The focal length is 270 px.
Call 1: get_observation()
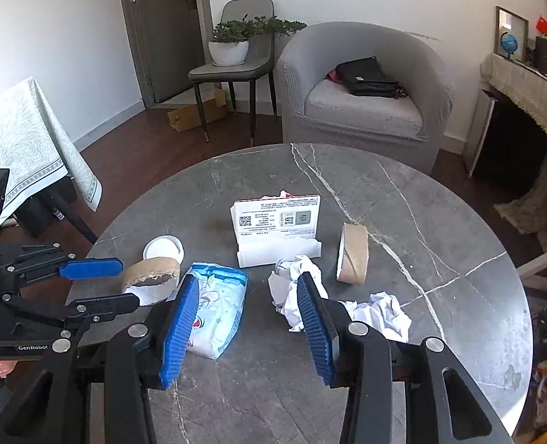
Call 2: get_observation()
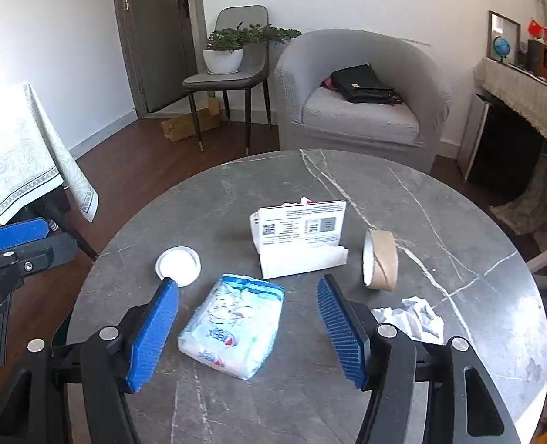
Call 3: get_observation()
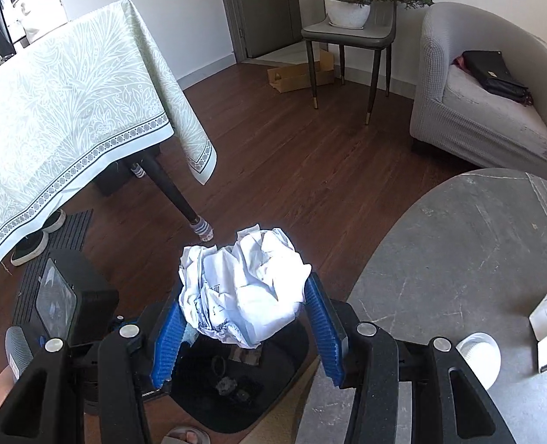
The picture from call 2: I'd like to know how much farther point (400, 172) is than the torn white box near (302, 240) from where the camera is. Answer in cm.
Close to 11.0 cm.
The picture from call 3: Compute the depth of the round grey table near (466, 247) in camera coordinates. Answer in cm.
About 17.4 cm from the camera.
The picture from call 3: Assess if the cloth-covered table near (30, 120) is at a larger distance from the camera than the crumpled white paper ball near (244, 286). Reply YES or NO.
YES
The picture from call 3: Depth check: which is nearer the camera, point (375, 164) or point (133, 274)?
It's point (133, 274).
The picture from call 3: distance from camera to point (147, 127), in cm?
It's roughly 42.7 cm from the lens.
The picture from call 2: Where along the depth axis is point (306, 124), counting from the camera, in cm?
Roughly 101.1 cm from the viewpoint.
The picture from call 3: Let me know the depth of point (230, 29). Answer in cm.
It's 176.2 cm away.
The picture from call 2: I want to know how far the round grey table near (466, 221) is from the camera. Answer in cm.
Somewhere near 27.0 cm.
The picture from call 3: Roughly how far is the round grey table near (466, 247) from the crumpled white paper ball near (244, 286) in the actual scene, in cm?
Estimated: 18.3 cm.
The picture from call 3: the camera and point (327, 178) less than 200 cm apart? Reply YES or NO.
YES
